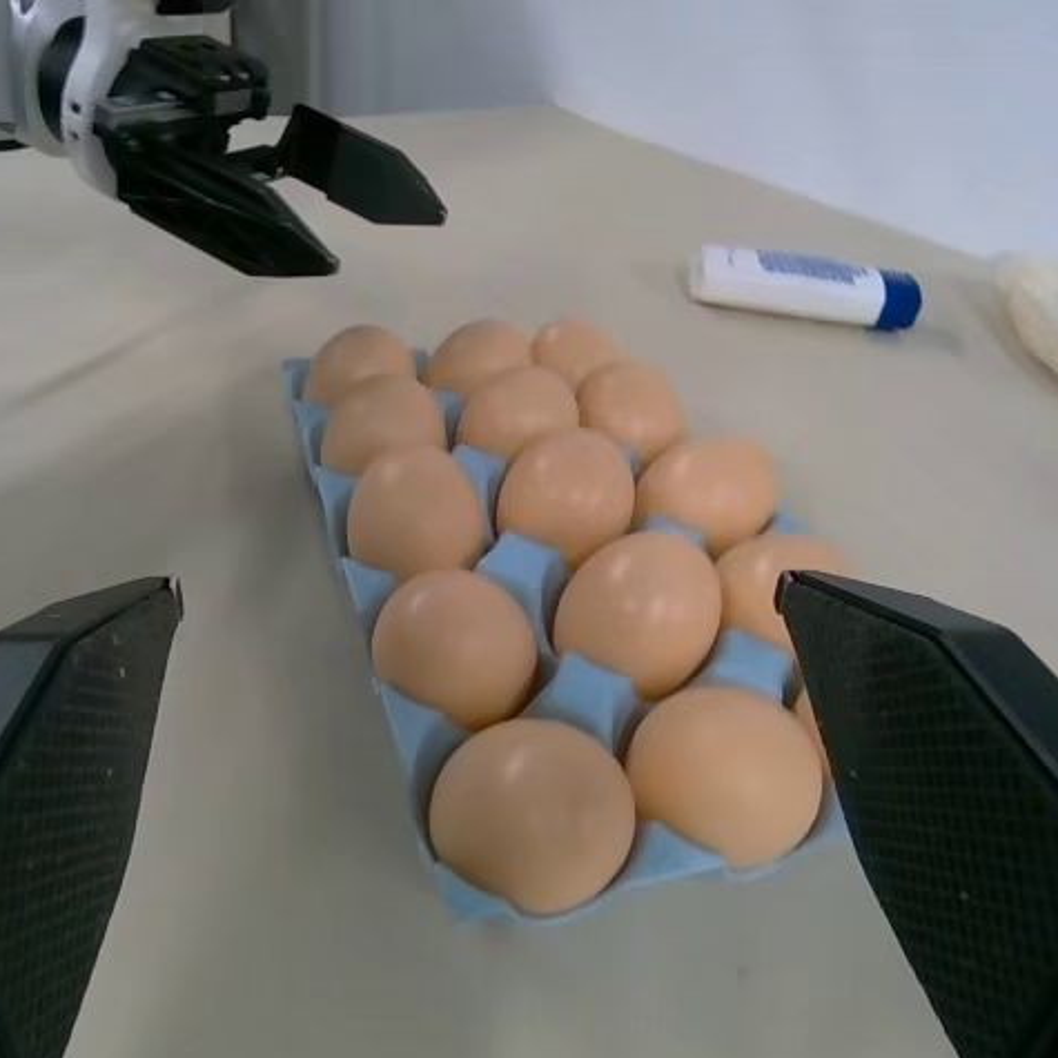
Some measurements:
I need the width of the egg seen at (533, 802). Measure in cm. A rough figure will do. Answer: 4 centimetres
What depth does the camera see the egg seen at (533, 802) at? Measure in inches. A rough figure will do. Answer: 7 inches
